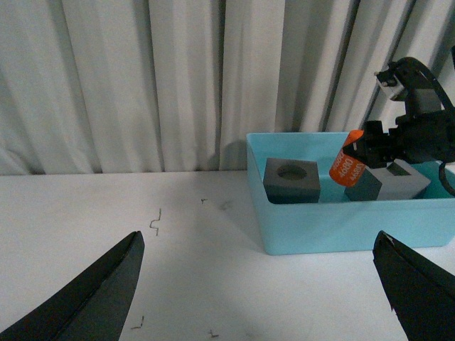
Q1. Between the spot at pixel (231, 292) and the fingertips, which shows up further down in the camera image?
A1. the spot at pixel (231, 292)

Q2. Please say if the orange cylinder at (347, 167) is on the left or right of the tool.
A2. right

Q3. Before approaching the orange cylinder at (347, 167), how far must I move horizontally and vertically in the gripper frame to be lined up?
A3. right 156 millimetres and down 116 millimetres

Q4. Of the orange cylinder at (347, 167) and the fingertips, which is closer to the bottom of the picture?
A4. the fingertips

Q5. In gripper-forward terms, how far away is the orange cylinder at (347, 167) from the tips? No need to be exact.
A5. 264 millimetres

